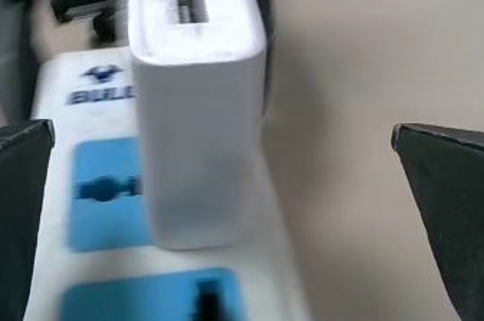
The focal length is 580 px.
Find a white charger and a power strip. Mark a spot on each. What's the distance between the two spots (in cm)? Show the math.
White charger: at (196, 103), depth ≈ 9.9 cm
Power strip: at (157, 281), depth ≈ 11.0 cm
Gap across the image ≈ 3.5 cm
Depth gap = 11.0 - 9.9 = 1.1 cm
Distance = sqrt(gap across the image^2 + depth gap^2) = sqrt(3.5^2 + 1.1^2) = 3.7 cm
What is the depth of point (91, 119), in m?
0.150
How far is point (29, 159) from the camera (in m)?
0.093
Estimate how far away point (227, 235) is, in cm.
11.4
